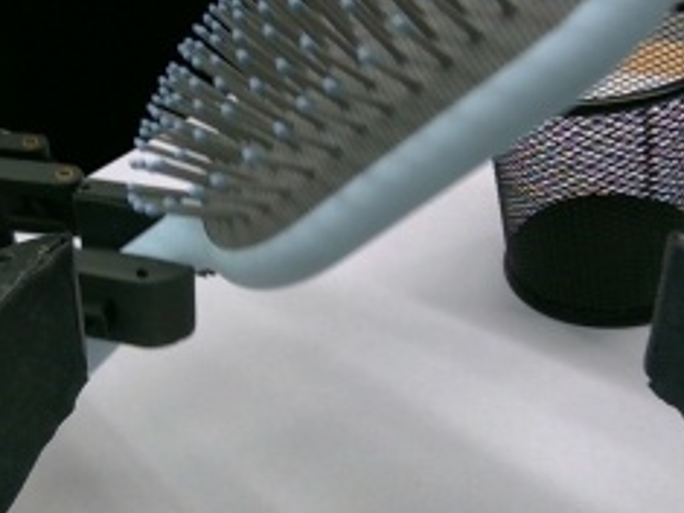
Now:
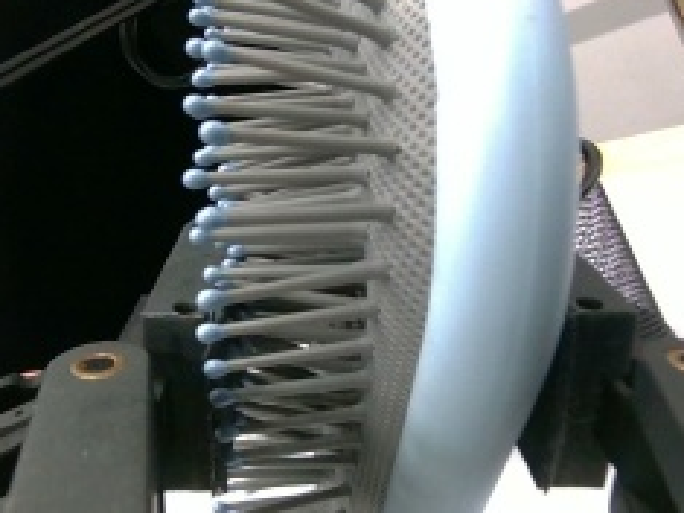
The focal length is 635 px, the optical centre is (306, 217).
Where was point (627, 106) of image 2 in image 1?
hidden
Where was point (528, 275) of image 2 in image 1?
moved
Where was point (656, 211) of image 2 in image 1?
out of view
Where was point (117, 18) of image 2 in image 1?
out of view
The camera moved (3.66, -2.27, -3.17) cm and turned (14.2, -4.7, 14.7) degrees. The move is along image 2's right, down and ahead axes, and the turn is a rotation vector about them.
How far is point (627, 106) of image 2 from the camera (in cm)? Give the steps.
Same point in image 1: hidden, so can't triangulate
Depth by eye: about 143.3 cm
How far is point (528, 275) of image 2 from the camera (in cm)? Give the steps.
Same point in image 1: it moved, so can't triangulate
Depth by eye: about 6.7 cm
